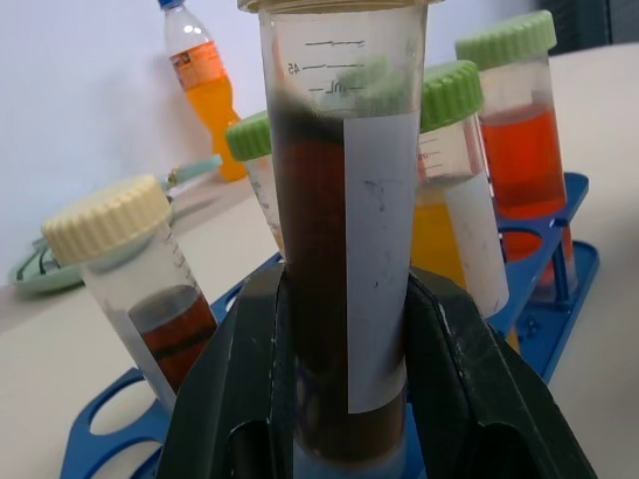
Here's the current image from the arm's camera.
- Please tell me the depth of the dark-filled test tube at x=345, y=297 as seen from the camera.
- Roughly 3.1 inches.
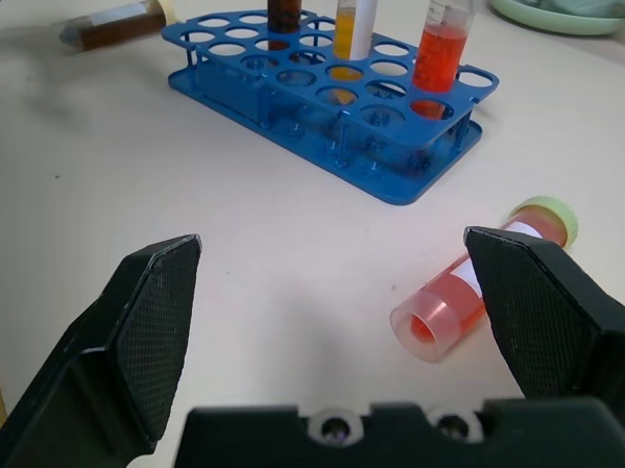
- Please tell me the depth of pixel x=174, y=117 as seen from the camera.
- Roughly 12.4 inches.
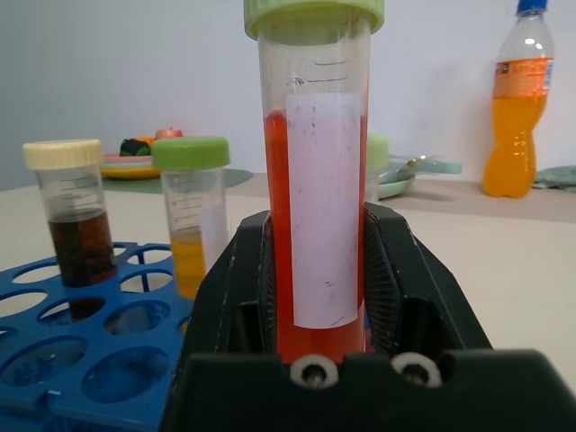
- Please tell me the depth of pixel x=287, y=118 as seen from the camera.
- Roughly 3.2 inches.
